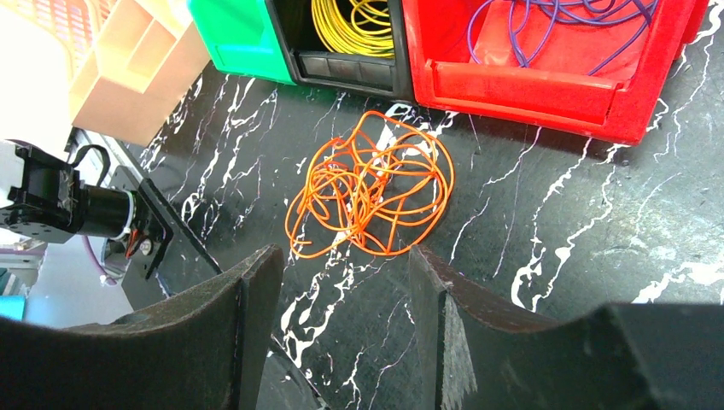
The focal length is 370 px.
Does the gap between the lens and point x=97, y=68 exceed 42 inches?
No.
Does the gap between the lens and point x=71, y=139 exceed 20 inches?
Yes.
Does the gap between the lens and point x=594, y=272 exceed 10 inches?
No.
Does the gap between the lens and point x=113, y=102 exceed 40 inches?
No.
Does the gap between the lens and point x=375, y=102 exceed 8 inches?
Yes.
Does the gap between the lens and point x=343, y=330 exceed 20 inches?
No.
